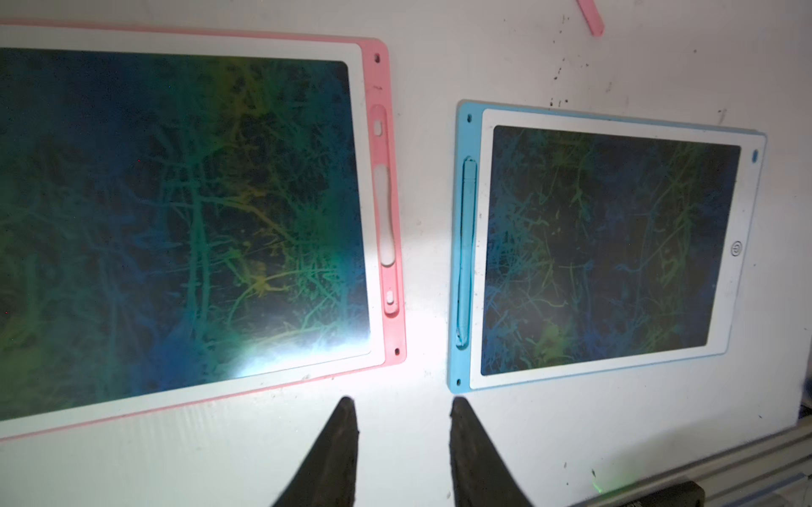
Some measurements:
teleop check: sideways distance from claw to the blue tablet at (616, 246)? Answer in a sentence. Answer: Seen from the wrist camera, the blue tablet at (616, 246) is offset from the fingertips by 16.6 centimetres right.
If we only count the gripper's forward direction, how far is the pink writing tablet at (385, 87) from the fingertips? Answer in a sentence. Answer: The approach depth from the fingertips to the pink writing tablet at (385, 87) is about 12.7 centimetres.
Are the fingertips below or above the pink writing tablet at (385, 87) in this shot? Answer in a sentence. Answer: In the shot, the fingertips are below the pink writing tablet at (385, 87).
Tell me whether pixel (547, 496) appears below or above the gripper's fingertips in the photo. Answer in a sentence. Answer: In the photo, pixel (547, 496) is below the gripper's fingertips.
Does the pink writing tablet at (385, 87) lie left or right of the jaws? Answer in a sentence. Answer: The pink writing tablet at (385, 87) lies to the gripper's left.
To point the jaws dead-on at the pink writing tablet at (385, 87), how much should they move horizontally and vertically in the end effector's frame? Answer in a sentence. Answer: Aligning the claw with the pink writing tablet at (385, 87) in the tool frame takes 1.1 centimetres left and 9.3 centimetres up.
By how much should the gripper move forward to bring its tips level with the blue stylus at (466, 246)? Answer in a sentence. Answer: The along-axis distance from the fingertips to the blue stylus at (466, 246) works out to 11.1 centimetres.
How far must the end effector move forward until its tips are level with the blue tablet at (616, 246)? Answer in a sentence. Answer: The forward offset of the blue tablet at (616, 246) from the gripper's fingertips along the tool axis is 13.7 centimetres.
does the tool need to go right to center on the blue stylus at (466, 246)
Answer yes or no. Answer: yes
